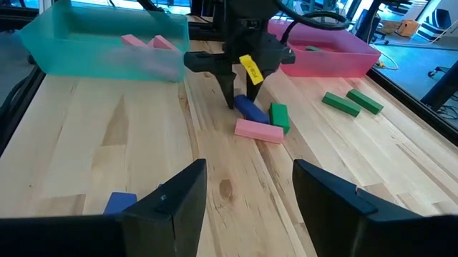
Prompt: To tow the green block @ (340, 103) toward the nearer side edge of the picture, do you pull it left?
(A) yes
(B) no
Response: B

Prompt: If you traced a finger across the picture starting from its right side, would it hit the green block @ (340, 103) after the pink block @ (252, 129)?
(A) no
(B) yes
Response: A

